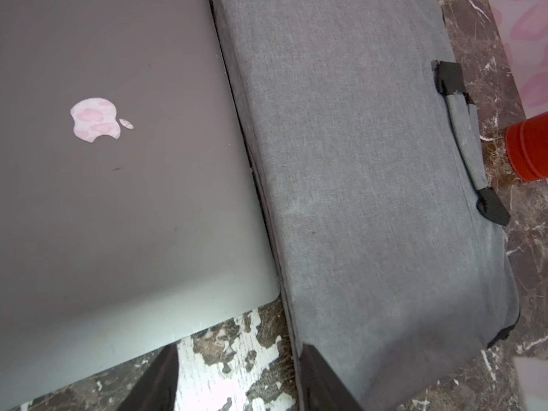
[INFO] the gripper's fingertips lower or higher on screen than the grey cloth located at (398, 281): Lower.
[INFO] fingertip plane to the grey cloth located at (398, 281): 9.2 cm.
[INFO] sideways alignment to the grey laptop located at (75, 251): 10.3 cm to the left.
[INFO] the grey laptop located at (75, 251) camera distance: 15.5 cm.
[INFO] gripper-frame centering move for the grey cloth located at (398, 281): 12.8 cm to the right, then 4.4 cm down.
